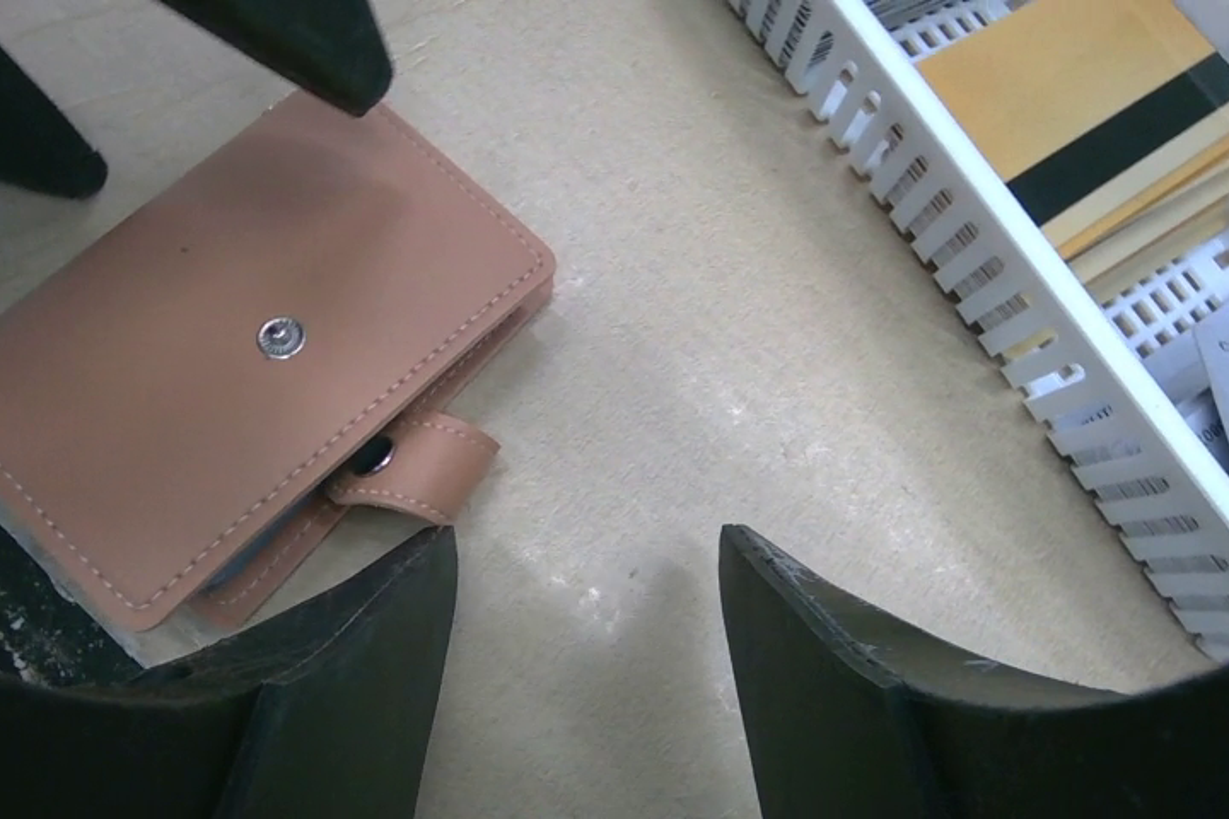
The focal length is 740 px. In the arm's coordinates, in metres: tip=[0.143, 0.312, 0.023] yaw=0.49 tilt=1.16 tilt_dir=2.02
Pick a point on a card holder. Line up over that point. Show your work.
Card holder: at (262, 333)
Where the gripper would land: (578, 560)
Error right in the picture: about -0.063 m
Error up in the picture: about 0.037 m
Picture right, in the arm's axes = (cos(yaw), sin(yaw)) = (cos(0.49), sin(0.49)) = (0.882, 0.471)
Picture up, in the arm's axes = (-sin(yaw), cos(yaw)) = (-0.471, 0.882)
Move = error right * picture right + error up * picture up = -0.063 * (0.882, 0.471) + 0.037 * (-0.471, 0.882) = (-0.073, 0.003) m
Target = tip + move = (0.143, 0.312) + (-0.073, 0.003) = (0.070, 0.315) m
Length of the move = sqrt((-0.073)^2 + 0.003^2) = 0.073 m
Lined up already (within 0.02 m)? 0.073 >= 0.02, so no
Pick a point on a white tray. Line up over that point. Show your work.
White tray: at (1175, 507)
Where the gripper would land: (578, 560)
Error right in the picture: about 0.124 m
Error up in the picture: about 0.010 m
Picture right, in the arm's axes = (cos(yaw), sin(yaw)) = (cos(0.49), sin(0.49)) = (0.882, 0.471)
Picture up, in the arm's axes = (-sin(yaw), cos(yaw)) = (-0.471, 0.882)
Move = error right * picture right + error up * picture up = 0.124 * (0.882, 0.471) + 0.010 * (-0.471, 0.882) = (0.105, 0.067) m
Target = tip + move = (0.143, 0.312) + (0.105, 0.067) = (0.248, 0.379) m
Length of the move = sqrt(0.105^2 + 0.067^2) = 0.125 m
Lined up already (within 0.02 m)? 0.125 >= 0.02, so no
